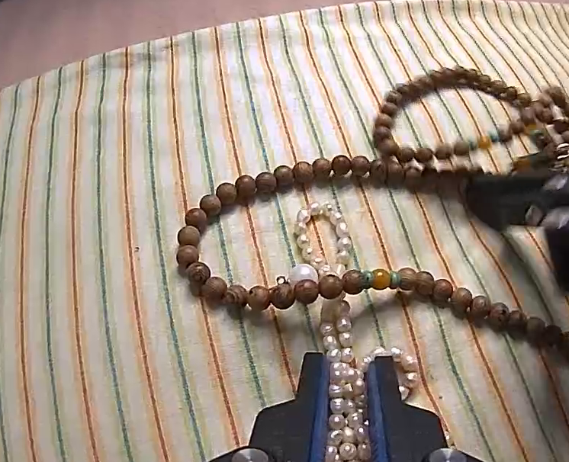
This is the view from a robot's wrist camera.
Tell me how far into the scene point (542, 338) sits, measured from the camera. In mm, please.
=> I'd estimate 128 mm.
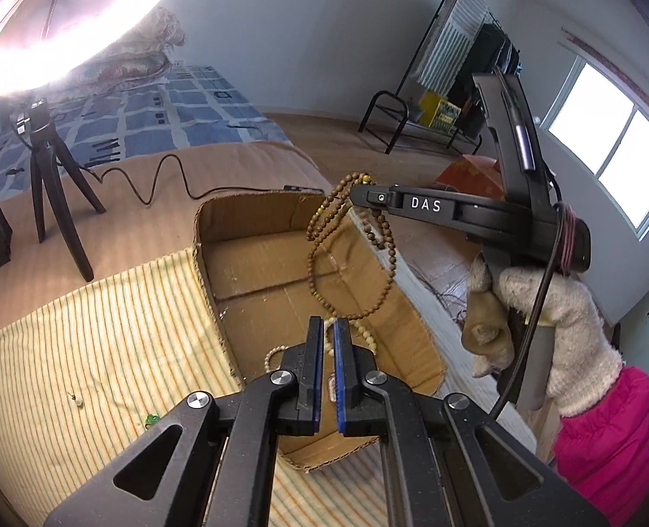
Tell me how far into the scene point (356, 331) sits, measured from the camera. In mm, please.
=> I'd estimate 285 mm.
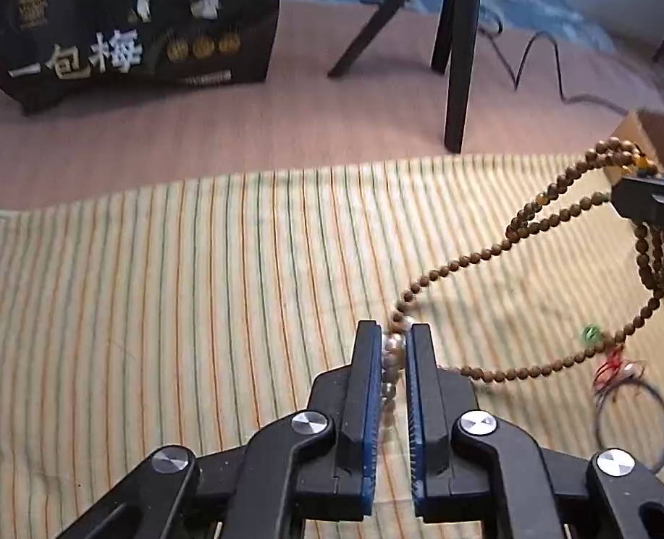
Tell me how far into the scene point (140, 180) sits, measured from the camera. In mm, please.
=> I'd estimate 272 mm.
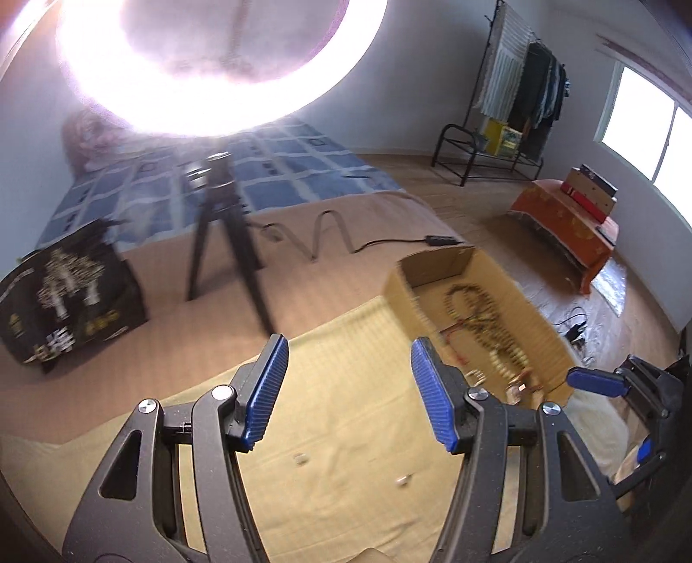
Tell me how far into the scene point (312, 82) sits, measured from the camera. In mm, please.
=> I'd estimate 175 mm.
